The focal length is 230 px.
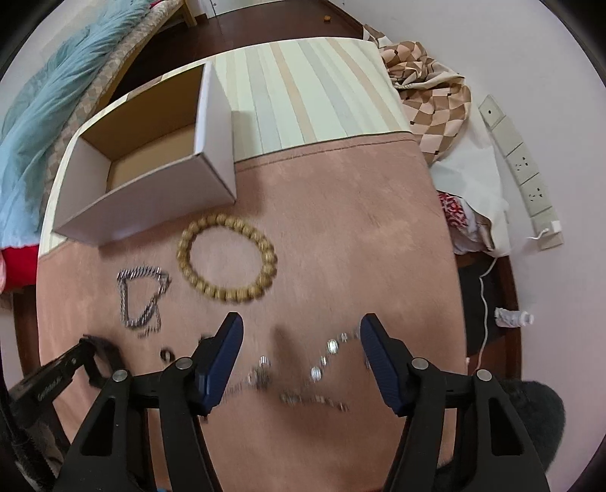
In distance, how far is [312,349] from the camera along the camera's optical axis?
160mm

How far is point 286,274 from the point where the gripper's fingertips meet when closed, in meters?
0.050

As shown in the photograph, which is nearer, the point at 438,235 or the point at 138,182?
the point at 138,182

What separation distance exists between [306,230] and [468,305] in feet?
2.059

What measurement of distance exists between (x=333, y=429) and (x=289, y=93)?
321 millimetres

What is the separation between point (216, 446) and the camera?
14.5 centimetres

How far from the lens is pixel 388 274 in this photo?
16.7 cm

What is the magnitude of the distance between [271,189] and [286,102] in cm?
10.9

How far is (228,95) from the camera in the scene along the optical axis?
0.216 meters

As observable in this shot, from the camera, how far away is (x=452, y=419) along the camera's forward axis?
13.7cm

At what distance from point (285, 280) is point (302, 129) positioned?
0.140 metres

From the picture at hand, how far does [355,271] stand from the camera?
6.66 inches

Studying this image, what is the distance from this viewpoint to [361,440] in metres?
0.141

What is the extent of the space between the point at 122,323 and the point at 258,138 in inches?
8.77

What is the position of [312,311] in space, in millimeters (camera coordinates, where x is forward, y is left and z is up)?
(165, -8, -39)

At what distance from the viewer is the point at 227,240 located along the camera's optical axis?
17.9 centimetres

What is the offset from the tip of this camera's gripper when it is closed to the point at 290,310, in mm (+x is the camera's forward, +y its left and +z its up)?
(37, 9, -2)

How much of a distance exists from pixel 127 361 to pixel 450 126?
0.750m

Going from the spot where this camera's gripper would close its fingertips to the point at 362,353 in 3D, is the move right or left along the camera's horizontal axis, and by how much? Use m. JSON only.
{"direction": "right", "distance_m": 0.044}

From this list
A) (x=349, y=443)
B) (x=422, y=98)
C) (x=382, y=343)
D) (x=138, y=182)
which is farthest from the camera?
(x=422, y=98)

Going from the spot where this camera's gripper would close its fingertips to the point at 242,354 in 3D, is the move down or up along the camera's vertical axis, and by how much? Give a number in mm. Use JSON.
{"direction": "down", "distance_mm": 36}

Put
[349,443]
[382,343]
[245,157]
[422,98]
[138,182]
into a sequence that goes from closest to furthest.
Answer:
[382,343], [138,182], [349,443], [245,157], [422,98]

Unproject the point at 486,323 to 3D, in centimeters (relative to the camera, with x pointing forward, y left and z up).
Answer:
(52.3, -56.3, -20.1)

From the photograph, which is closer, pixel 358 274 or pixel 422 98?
pixel 358 274

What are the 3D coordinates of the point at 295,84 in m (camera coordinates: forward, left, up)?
(0.212, 0.007, 0.196)

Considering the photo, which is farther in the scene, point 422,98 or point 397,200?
point 422,98

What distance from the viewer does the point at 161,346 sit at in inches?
6.51
